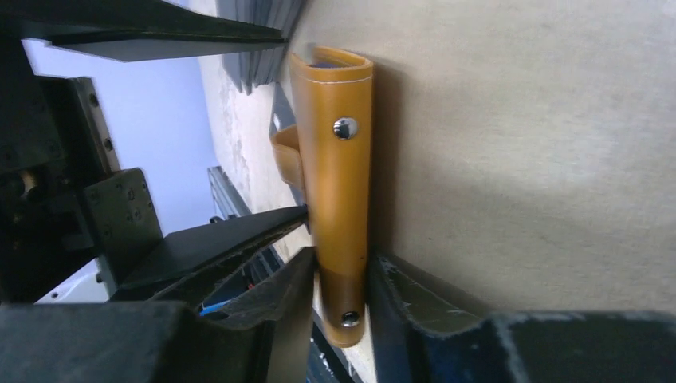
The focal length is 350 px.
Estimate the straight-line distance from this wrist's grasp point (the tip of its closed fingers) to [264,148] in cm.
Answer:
16.2

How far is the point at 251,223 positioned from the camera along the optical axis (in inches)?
6.74

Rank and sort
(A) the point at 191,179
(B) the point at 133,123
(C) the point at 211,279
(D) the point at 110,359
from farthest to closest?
(A) the point at 191,179 → (B) the point at 133,123 → (C) the point at 211,279 → (D) the point at 110,359

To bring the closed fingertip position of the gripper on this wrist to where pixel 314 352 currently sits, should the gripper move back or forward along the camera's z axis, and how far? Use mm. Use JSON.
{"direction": "forward", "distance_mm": 117}

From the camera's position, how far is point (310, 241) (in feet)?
0.739

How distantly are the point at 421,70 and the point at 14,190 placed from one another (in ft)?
0.452

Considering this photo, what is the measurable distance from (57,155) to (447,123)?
12.8 centimetres

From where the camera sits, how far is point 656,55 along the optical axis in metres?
0.052

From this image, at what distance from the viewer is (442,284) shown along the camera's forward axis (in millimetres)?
112

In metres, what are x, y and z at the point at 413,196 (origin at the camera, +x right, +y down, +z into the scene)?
(0.023, 0.000, 0.115)

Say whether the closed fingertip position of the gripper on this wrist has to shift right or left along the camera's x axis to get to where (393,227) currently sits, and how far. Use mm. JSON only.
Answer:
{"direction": "right", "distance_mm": 20}

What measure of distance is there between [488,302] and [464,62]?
6.4 centimetres

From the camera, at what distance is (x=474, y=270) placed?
97 mm

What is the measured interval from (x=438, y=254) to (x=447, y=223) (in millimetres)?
12

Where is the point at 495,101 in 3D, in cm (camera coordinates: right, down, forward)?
(3.5, -2.2, 8.0)

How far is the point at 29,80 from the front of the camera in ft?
0.361

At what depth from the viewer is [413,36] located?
0.325 ft

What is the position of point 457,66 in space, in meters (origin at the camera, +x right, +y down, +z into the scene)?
(0.029, -0.033, 0.087)

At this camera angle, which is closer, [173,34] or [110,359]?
[110,359]

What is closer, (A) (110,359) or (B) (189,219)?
(A) (110,359)

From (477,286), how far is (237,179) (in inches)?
14.97

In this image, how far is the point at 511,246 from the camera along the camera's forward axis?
8.4 cm

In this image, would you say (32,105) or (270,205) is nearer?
(32,105)

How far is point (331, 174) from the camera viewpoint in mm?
106

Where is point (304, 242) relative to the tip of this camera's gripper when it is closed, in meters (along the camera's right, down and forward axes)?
(-0.025, 0.005, 0.087)

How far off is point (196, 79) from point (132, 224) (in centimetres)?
51.0

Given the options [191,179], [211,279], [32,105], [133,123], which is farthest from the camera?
[191,179]
